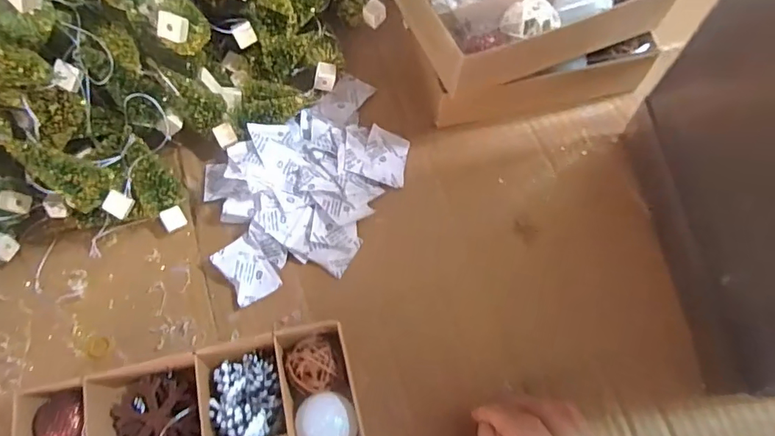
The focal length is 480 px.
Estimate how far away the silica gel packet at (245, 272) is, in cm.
35.7
